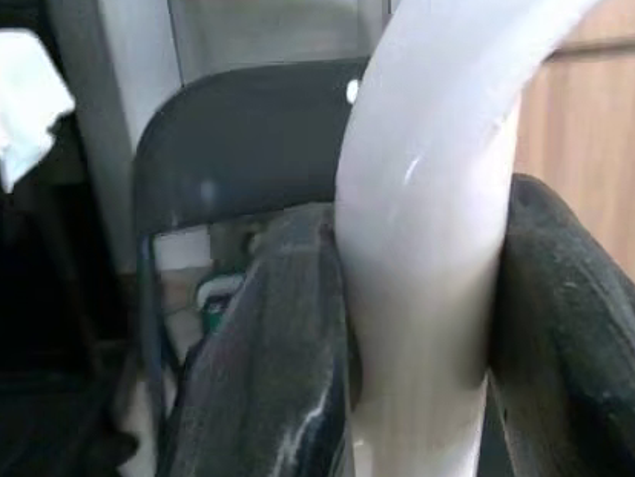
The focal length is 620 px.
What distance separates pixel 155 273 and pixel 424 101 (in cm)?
71.6

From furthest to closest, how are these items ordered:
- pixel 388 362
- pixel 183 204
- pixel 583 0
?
pixel 183 204
pixel 388 362
pixel 583 0

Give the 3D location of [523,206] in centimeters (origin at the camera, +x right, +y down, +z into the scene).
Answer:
(2.7, -0.4, 8.1)

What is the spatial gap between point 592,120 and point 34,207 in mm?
879

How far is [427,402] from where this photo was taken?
8.5 cm

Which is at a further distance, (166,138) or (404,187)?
(166,138)

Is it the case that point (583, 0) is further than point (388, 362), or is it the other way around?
point (388, 362)

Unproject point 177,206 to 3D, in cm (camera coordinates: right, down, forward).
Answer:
(-16.5, -3.8, 73.6)

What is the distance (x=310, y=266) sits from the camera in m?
0.07

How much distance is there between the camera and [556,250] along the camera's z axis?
70mm

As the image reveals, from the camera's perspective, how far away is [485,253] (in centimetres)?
7.2

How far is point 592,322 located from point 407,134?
27 mm

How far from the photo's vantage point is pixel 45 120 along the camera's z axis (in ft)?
2.97

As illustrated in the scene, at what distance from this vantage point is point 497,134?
0.07 metres

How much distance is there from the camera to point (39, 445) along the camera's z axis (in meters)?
0.92

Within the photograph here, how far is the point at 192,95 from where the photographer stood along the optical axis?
2.458 feet

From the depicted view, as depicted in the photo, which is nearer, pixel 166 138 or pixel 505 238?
pixel 505 238

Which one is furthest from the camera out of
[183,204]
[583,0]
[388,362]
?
[183,204]

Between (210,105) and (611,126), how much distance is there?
0.64m

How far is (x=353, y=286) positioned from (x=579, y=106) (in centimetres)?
98.9

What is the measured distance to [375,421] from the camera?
0.09 meters

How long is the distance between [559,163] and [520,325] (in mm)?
1008

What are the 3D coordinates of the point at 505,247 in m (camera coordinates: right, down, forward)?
(0.023, 0.001, 0.075)
